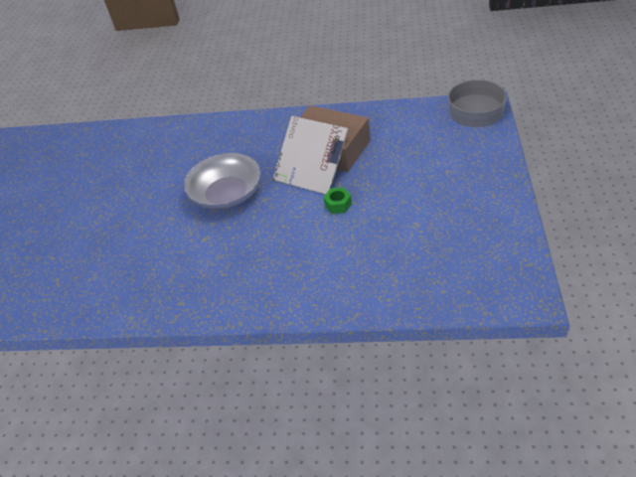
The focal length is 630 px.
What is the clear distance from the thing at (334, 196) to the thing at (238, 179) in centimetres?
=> 11.3
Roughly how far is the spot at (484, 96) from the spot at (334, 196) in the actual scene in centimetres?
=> 36.9
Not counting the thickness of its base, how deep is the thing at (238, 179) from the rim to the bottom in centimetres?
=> 2.9
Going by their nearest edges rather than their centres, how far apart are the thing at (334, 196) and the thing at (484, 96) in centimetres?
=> 26.2
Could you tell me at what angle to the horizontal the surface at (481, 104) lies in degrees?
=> 0
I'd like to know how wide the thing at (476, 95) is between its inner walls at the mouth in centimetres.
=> 9.7
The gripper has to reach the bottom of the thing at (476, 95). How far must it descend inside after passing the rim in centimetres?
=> 2.9
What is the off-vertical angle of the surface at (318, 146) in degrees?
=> 51
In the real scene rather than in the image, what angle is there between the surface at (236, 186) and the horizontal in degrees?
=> 0
